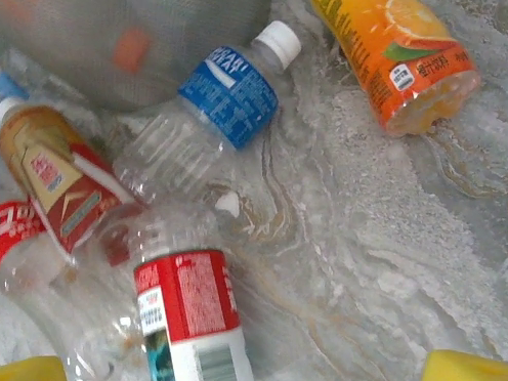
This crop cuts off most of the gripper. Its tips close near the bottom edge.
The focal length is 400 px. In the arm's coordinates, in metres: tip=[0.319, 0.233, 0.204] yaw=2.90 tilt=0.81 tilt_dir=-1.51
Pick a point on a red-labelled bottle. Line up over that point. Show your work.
Red-labelled bottle: at (193, 333)
Going straight down, the gripper lands at: (329, 358)
Offset right in the image ≈ -0.070 m
Offset up in the image ≈ 0.016 m
Image right, in the arm's axes = (cos(yaw), sin(yaw)) = (cos(2.90), sin(2.90)) = (-0.971, 0.239)
Image up, in the arm's axes = (-sin(yaw), cos(yaw)) = (-0.239, -0.971)
Move = offset right * image right + offset up * image up = -0.070 * (-0.971, 0.239) + 0.016 * (-0.239, -0.971) = (0.064, -0.032) m
New position = tip + move = (0.319, 0.233) + (0.064, -0.032) = (0.383, 0.201) m
Length of the move = sqrt(0.064^2 + (-0.032)^2) = 0.072 m
Lined up before the move (within 0.02 m)? 0.072 >= 0.02, so no
